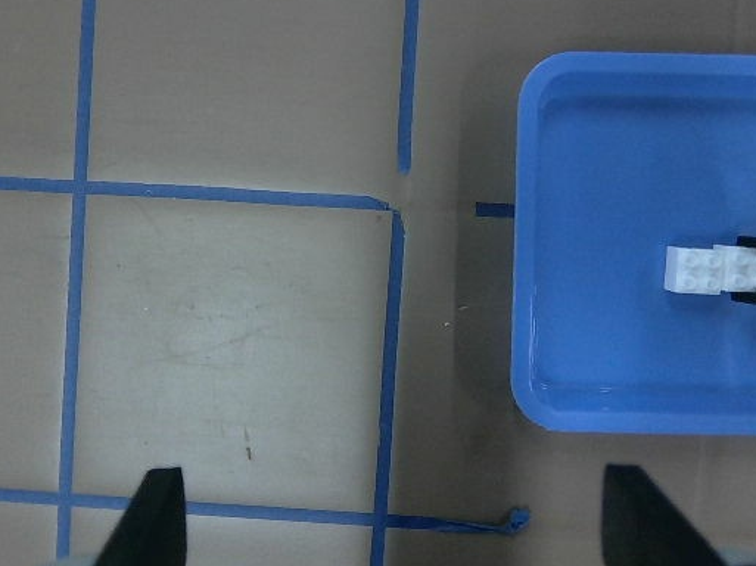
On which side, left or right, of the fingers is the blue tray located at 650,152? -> Horizontally, the blue tray located at 650,152 is offset from the gripper to the right.
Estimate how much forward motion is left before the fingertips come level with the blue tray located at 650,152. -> Counting only the direction the gripper points, the blue tray located at 650,152 is ahead of the jaw tips by 0.36 m.
